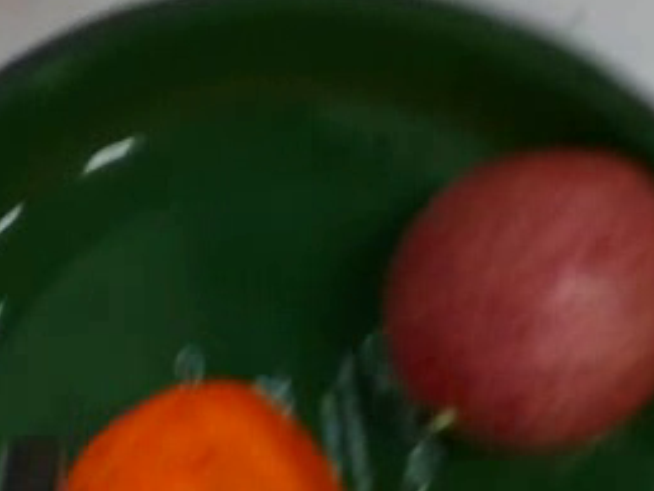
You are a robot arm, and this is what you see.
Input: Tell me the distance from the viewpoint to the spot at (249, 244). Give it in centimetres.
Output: Roughly 35.1 cm
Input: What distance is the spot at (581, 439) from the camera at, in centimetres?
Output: Roughly 30.6 cm
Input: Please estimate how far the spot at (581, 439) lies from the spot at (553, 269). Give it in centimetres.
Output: Roughly 3.8 cm
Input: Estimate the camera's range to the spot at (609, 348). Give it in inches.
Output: Roughly 11.5 in
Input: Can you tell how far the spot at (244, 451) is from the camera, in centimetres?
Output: Roughly 29.9 cm
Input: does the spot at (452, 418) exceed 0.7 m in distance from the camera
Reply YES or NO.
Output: NO
